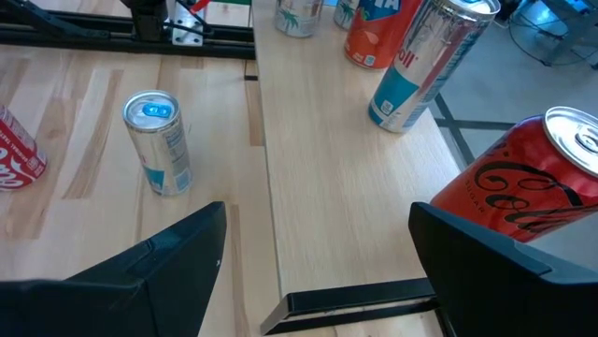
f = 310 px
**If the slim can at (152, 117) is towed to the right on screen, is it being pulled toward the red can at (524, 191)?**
yes

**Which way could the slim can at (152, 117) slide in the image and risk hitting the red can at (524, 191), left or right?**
right

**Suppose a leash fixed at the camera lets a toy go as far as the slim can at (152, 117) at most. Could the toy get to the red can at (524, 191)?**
yes

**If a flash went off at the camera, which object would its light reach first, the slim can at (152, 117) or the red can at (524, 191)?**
the red can

